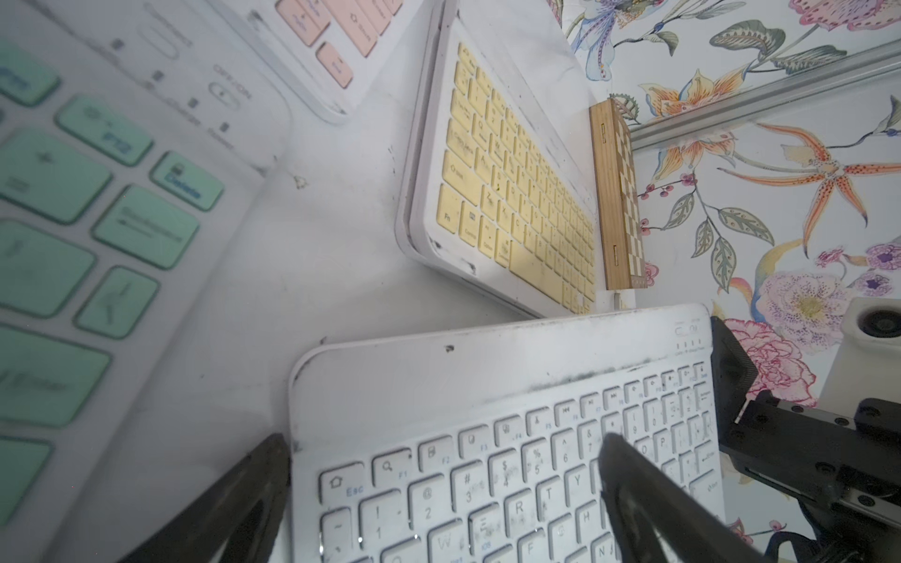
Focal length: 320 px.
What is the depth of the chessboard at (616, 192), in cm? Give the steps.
Actual size ≈ 23.9 cm
Edges: (607, 100), (627, 289)
Size in the image = √((627 - 607)² + (289 - 100)²) = 190 px
Distance from the camera = focal length · actual size / size in the image = 320 · 23.9 / 190 = 40.3 cm
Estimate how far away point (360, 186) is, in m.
0.128
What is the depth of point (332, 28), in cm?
12.1
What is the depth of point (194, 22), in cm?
8.8
